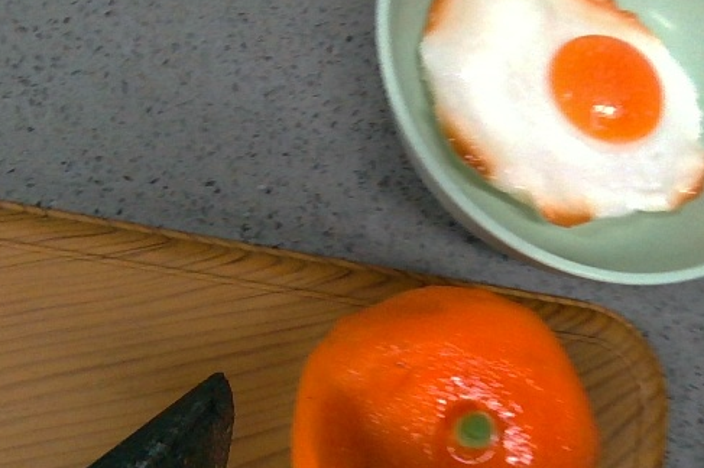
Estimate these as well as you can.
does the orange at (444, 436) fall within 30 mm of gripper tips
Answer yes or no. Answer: yes
